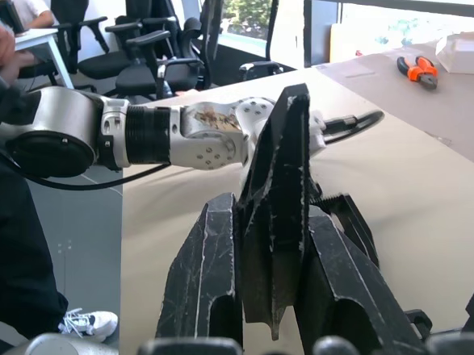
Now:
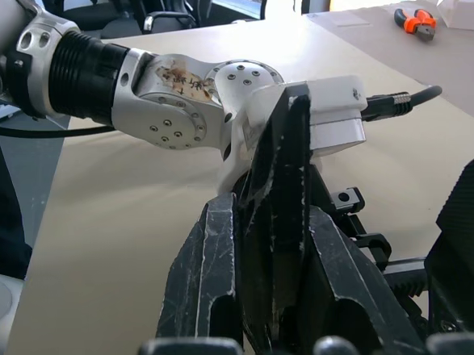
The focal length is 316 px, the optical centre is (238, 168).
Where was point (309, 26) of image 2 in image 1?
[320, 78]
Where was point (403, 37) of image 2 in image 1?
[407, 85]
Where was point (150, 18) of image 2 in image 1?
[163, 66]
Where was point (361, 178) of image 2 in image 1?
[389, 238]
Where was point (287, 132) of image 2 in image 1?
on the gripper
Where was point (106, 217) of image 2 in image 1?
hidden
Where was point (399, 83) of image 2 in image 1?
[410, 136]
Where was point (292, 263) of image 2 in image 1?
on the gripper
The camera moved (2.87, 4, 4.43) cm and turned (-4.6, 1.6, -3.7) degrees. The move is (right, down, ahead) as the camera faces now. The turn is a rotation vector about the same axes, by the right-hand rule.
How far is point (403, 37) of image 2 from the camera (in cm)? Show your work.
In image 1: (407, 85)
Lens distortion: small
With the camera's turn undone = (407, 85) rotated by (4.6, -1.6, 3.7) degrees = (405, 70)
Disparity in y = 70 − 37 = 33 px
Pixels from centre = 70 − 168 = -98 px
Depth = (focal length × move down − pixels from centre × move ahead) / disparity = (316 × 4 − (-98) × 4.43) / 33 = (1264 − (-434.14)) / 33 = 1698.14 / 33 = 51.5 cm
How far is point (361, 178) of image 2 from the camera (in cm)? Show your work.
In image 1: (389, 238)
Lens distortion: small
With the camera's turn undone = (389, 238) rotated by (4.6, -1.6, 3.7) degrees = (372, 220)
Disparity in y = 220 − 178 = 42 px
Pixels from centre = 220 − 168 = 52 px
Depth = (focal length × move down − pixels from centre × move ahead) / disparity = (316 × 4 − 52 × 4.43) / 42 = (1264 − 230.36) / 42 = 1033.64 / 42 = 24.6 cm
